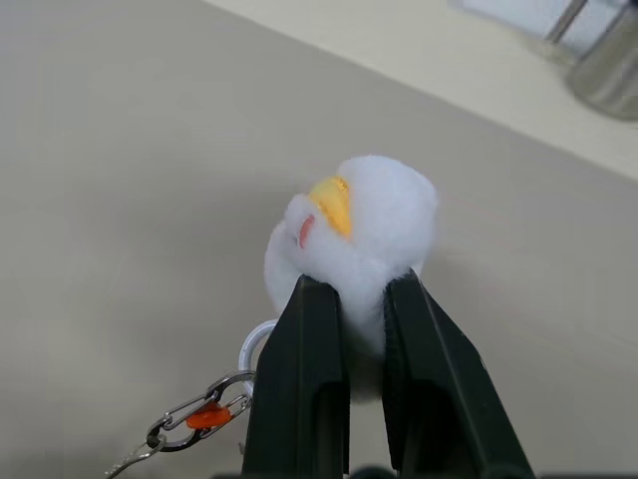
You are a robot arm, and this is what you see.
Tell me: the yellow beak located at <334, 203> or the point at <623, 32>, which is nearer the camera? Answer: The yellow beak located at <334, 203>.
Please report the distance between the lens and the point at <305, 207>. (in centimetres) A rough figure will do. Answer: 9 centimetres.
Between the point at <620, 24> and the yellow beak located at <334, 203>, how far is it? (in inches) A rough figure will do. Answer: 17 inches.
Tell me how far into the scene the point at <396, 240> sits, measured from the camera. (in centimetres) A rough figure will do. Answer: 8 centimetres.
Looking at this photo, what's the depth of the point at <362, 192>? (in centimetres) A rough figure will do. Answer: 9 centimetres.
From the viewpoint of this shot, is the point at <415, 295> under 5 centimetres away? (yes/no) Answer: No.
